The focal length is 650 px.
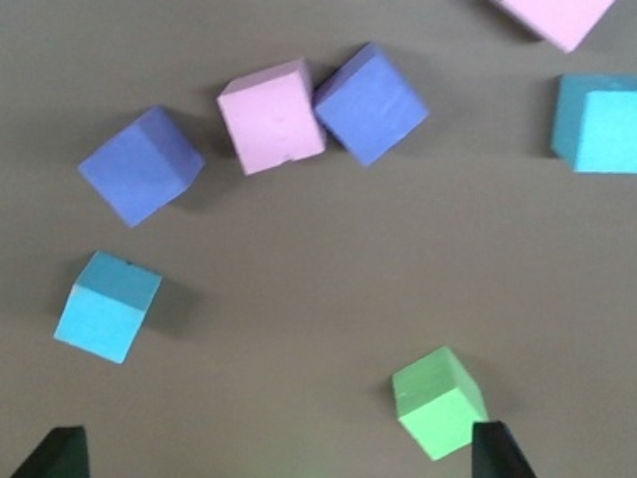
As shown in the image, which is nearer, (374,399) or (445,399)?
(445,399)

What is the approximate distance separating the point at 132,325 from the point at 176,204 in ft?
0.35

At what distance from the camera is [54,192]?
0.56 meters

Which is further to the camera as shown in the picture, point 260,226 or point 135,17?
point 260,226

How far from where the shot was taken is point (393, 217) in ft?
1.82

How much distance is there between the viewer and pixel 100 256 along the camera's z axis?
575mm

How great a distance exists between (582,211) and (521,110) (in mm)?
106

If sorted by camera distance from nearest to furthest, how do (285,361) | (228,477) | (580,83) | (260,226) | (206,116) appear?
(580,83) → (206,116) → (260,226) → (285,361) → (228,477)

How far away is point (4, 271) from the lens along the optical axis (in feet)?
1.94

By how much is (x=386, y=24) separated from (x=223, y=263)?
24.9 cm

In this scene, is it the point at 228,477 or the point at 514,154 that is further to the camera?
the point at 228,477

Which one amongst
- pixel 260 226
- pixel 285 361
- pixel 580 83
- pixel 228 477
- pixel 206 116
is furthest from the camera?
pixel 228 477

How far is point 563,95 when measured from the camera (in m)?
0.49

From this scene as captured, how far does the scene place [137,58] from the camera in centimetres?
50.3

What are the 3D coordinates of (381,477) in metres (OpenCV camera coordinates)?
(0.065, 0.244, 0.685)

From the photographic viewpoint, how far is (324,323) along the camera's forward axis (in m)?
0.60

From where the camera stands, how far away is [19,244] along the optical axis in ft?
1.90

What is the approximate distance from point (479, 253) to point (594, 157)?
0.14 metres

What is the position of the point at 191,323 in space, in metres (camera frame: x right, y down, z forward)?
(-0.117, 0.078, 0.611)

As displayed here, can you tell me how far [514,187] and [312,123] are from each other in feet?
0.62

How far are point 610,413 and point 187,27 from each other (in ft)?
1.73

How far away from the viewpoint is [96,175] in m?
0.48

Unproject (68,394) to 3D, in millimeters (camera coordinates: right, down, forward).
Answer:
(-246, 152, 653)
